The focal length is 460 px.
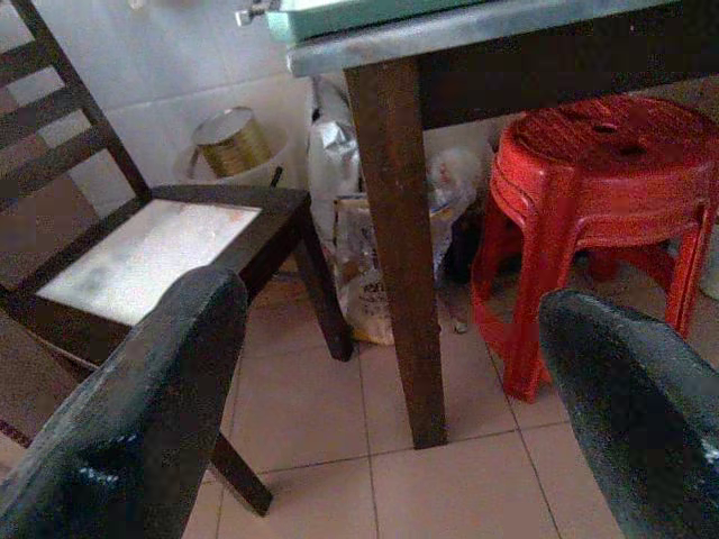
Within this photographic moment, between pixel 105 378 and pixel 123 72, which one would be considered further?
pixel 123 72

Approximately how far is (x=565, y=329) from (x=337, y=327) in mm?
853

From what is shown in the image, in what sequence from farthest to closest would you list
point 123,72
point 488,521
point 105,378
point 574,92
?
point 123,72 > point 488,521 > point 574,92 > point 105,378

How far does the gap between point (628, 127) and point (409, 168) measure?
422mm

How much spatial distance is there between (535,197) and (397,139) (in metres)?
0.31

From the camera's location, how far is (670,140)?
60.5 cm

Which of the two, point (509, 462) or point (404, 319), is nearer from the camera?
point (404, 319)

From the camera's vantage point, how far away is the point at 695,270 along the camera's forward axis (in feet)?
2.17

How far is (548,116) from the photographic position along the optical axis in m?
0.71

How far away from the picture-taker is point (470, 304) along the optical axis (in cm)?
103.1

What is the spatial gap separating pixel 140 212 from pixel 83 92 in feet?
0.74

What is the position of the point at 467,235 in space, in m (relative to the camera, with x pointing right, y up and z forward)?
(0.230, 0.068, 0.998)

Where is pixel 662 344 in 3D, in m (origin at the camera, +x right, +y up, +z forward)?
(0.048, -0.012, 0.072)

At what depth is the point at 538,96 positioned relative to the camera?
39.6cm

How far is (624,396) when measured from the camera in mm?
73

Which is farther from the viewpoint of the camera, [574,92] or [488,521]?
[488,521]

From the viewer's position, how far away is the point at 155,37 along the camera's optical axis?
3.013 ft

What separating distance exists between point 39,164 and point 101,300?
29.2 cm

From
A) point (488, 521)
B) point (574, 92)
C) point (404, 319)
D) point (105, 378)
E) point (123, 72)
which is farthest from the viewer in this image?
point (123, 72)

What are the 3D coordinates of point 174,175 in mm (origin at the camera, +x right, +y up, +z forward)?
(-438, 211, 1058)

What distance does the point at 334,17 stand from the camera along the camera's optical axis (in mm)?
332

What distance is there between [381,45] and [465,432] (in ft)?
2.34

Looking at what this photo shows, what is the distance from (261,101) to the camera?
3.329ft
